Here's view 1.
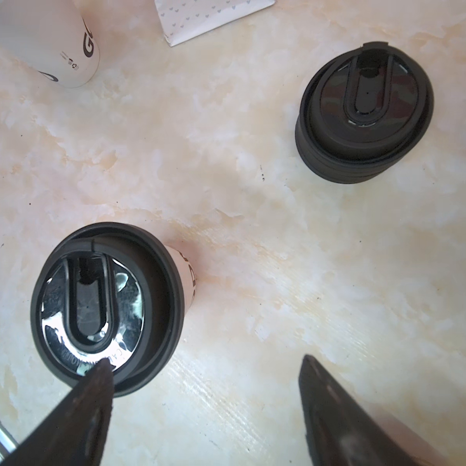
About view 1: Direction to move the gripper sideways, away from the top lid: left.
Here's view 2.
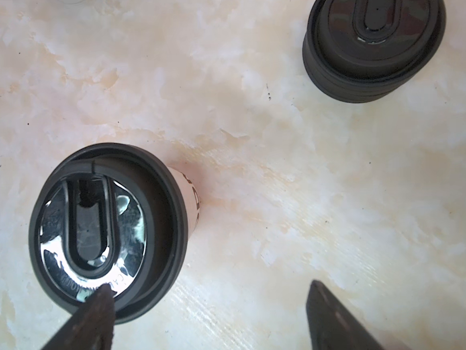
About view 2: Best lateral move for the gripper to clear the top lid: left.
